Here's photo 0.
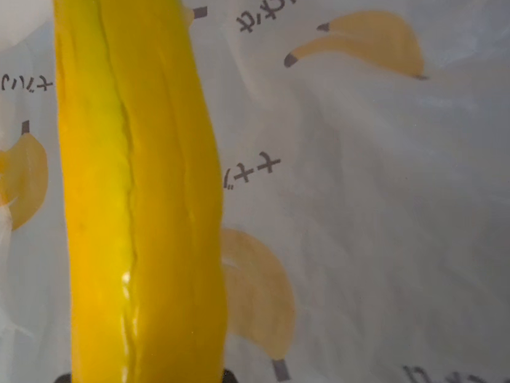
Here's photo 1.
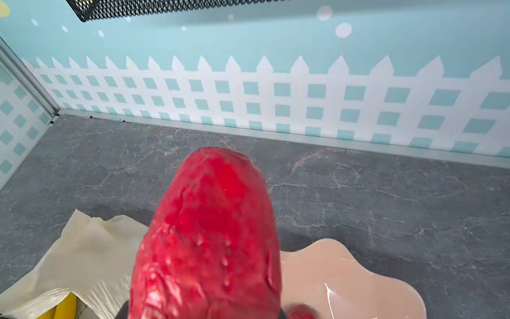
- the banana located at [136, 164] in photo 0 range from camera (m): 0.070
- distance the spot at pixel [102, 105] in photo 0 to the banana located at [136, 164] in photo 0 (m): 0.012
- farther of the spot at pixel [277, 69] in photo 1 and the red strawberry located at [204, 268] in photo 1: spot at pixel [277, 69] in photo 1
